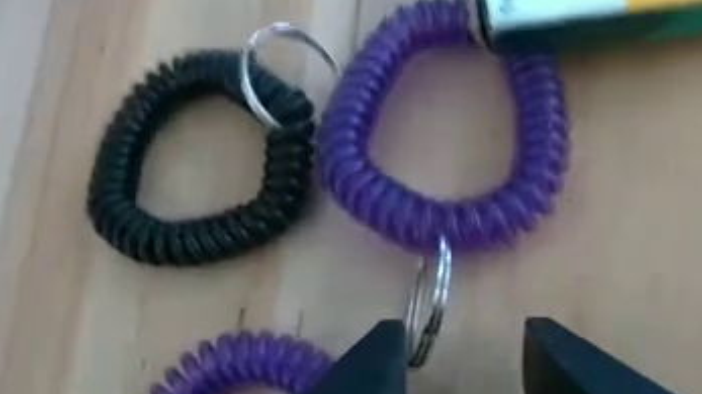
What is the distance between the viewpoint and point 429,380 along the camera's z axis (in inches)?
4.44

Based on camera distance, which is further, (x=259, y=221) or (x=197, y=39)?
(x=197, y=39)

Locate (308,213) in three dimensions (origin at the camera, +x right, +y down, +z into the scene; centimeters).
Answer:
(-0.8, 0.3, 13.3)

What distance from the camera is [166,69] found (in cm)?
15.0

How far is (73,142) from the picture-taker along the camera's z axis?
0.160 m

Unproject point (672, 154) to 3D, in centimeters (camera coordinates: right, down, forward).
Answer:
(5.9, -0.8, 11.5)

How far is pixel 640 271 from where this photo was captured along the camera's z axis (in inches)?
4.29

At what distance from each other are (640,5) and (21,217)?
13.6cm

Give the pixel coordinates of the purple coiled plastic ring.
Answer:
(440, 124)

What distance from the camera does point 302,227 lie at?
0.133 metres

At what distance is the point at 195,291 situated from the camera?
0.441ft

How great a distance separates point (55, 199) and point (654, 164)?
127 millimetres

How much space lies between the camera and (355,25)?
14.9 cm

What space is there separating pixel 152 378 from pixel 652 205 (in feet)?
0.326

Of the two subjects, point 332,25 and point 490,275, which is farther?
point 332,25

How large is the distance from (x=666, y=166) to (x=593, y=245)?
0.79 inches

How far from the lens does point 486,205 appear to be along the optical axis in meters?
0.114
